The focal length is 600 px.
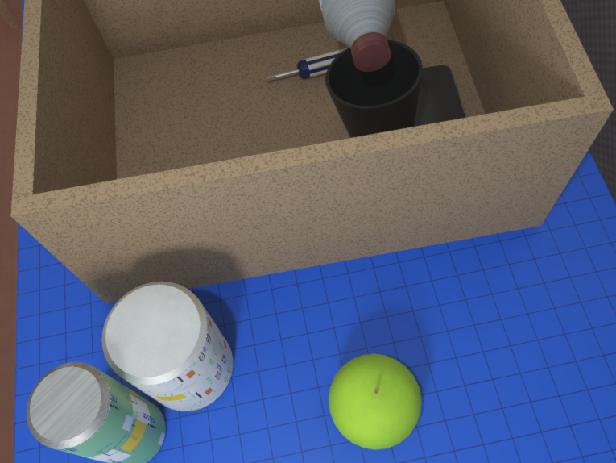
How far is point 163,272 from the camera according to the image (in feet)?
1.660

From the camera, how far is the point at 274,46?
0.661 meters

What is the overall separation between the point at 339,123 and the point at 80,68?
25.0cm

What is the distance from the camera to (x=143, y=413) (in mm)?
438

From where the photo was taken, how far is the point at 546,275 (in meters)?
0.529

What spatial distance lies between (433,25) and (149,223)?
0.403 m

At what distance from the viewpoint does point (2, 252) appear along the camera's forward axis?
157.6 cm

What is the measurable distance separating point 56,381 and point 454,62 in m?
0.486

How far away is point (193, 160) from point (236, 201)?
198 mm

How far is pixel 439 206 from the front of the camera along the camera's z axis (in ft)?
1.583

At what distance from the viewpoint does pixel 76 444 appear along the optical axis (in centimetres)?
36.4

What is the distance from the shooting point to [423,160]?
41.6 centimetres

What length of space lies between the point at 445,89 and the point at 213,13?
25.5 cm

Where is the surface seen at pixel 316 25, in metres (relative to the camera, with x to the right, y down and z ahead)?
(0.009, -0.228, 0.671)

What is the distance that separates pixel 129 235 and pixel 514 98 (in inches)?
13.40

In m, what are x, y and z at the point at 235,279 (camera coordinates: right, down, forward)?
(-0.065, 0.043, 0.545)

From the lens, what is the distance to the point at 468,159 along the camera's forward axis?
42.4cm

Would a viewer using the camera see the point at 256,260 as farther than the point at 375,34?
Yes

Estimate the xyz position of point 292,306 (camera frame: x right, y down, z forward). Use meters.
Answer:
(-0.013, 0.066, 0.532)
